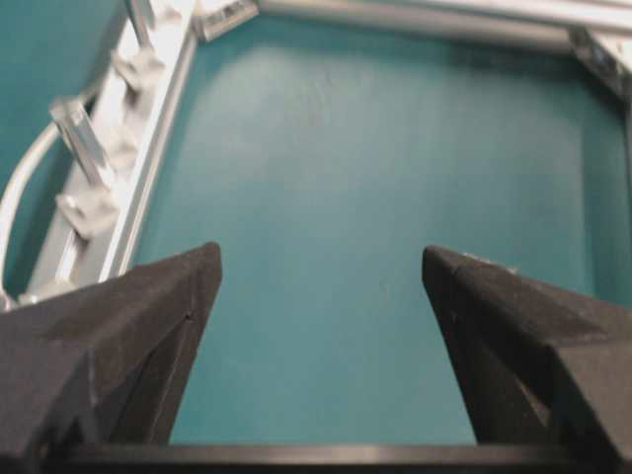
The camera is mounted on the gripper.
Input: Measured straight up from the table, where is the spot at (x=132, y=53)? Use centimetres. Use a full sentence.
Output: The spot at (x=132, y=53) is 3.6 centimetres above the table.
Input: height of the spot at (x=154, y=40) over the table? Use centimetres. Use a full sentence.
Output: Measured up from the table, the spot at (x=154, y=40) is at 3.5 centimetres.
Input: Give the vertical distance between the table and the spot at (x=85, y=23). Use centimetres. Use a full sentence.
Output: Measured up from the table, the spot at (x=85, y=23) is at 0.0 centimetres.
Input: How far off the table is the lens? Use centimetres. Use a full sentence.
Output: The camera is 27.3 centimetres above the table.
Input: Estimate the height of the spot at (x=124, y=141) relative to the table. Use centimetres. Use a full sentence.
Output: Relative to the table, the height of the spot at (x=124, y=141) is 3.7 centimetres.
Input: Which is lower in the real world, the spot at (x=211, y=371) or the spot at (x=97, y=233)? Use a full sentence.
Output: The one that's lower is the spot at (x=211, y=371).
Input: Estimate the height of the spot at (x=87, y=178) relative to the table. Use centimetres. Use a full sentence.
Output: Measured up from the table, the spot at (x=87, y=178) is at 4.0 centimetres.
